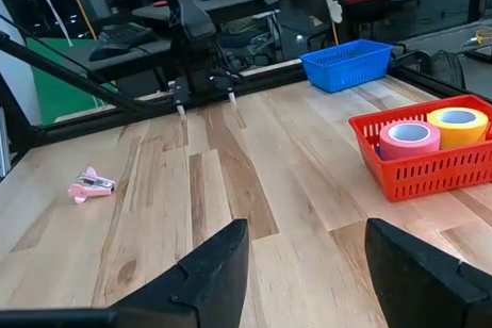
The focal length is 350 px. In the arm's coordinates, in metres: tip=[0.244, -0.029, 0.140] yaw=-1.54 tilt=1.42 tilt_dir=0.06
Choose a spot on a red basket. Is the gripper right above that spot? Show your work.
Red basket: pixel (443, 167)
Where the gripper would land: below the picture
Error right in the picture ≈ 0.131 m
Error up in the picture ≈ 0.208 m
Picture right, in the arm's axes = (cos(yaw), sin(yaw)) = (cos(-1.54), sin(-1.54)) = (0.031, -1.000)
Picture up, in the arm's axes = (-sin(yaw), cos(yaw)) = (1.000, 0.031)
Move = error right * picture right + error up * picture up = 0.131 * (0.031, -1.000) + 0.208 * (1.000, 0.031) = (0.212, -0.125) m
Goal = tip + move = (0.244, -0.029) + (0.212, -0.125) = (0.456, -0.154) m
Distance to move = sqrt(0.212^2 + (-0.125)^2) = 0.246 m
Lined up (within 0.02 m)? 0.246 >= 0.02, so no
